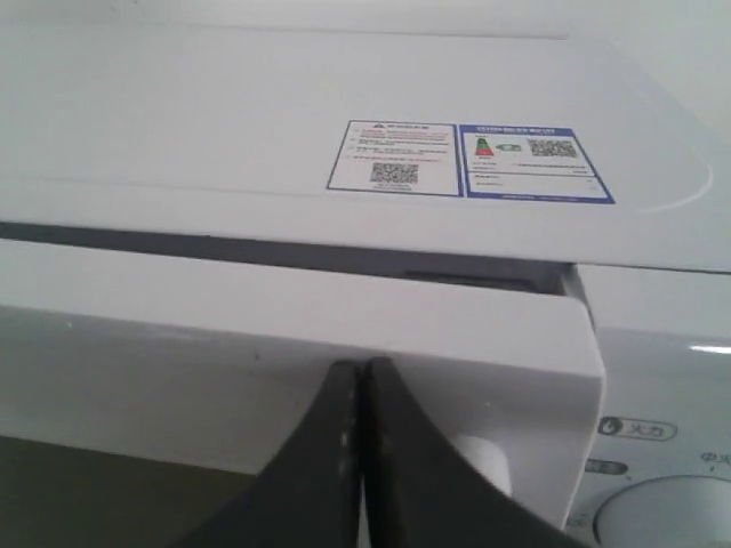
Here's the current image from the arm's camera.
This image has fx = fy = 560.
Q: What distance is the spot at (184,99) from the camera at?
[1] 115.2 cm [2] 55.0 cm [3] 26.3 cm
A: 3
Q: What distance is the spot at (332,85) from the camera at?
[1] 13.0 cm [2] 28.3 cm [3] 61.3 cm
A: 2
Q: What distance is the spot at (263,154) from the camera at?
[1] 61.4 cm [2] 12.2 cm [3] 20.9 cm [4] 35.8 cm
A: 3
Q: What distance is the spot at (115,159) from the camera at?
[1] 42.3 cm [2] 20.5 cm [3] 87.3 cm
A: 2
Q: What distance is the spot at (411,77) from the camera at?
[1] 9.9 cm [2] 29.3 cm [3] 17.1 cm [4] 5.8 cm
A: 2
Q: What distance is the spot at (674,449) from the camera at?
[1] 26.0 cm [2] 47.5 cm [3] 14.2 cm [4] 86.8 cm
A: 3
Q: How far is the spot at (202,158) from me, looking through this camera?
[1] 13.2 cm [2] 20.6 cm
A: 2
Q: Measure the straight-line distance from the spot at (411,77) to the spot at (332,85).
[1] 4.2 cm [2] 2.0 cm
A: 1
